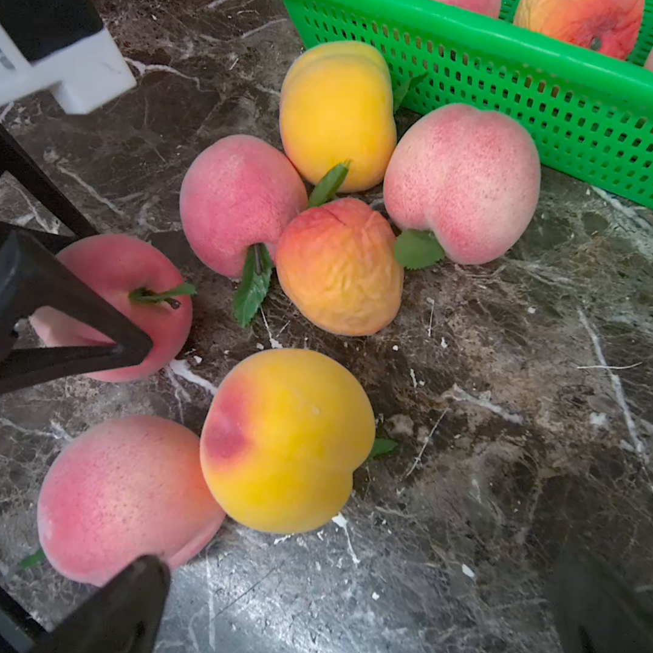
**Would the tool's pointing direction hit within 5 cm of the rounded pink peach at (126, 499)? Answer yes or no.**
No.

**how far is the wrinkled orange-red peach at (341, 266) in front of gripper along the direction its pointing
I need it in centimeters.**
Around 13.4 cm to go.

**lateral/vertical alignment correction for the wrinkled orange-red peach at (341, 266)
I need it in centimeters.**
You'd go 1.2 cm to the left and 2.7 cm up.

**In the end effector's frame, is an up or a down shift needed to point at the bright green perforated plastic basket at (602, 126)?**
In the tool frame, pointing straight at the bright green perforated plastic basket at (602, 126) requires the gripper to move up.

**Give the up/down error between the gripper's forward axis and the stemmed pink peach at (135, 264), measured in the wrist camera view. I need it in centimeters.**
Estimate: 2.5 cm up.

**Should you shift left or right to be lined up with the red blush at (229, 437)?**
left

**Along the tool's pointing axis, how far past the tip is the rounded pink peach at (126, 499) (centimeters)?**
6.5 cm.

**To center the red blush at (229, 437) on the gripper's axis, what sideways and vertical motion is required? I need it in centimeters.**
The alignment correction needed for the red blush at (229, 437) in the gripper frame is 5.8 cm to the left and 2.5 cm down.

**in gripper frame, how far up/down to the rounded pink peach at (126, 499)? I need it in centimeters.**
The TCP, moving up or down in the end effector's frame to center on the rounded pink peach at (126, 499), needs to go 4.7 cm down.

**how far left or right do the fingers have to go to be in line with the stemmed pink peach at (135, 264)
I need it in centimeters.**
Maybe 12.2 cm to the left.

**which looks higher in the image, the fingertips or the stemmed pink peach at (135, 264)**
In the image, the stemmed pink peach at (135, 264) appears higher than the fingertips.

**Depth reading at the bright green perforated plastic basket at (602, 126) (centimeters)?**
It's roughly 21.3 cm from the lens.

